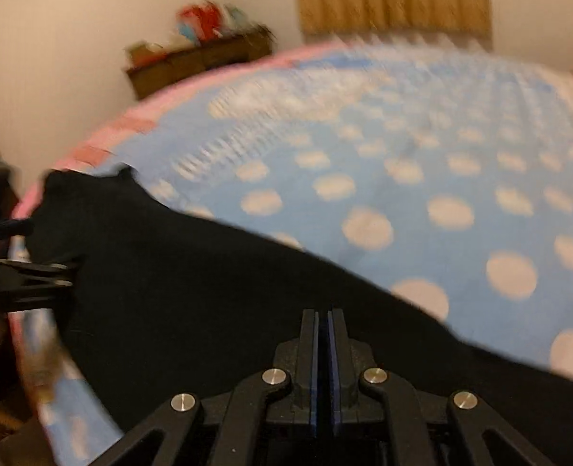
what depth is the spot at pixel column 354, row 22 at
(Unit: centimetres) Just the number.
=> 178.8
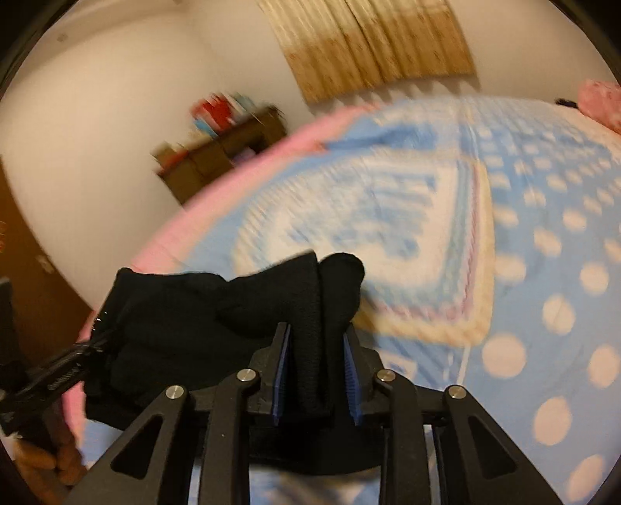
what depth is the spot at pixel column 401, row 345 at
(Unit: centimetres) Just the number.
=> 13.0
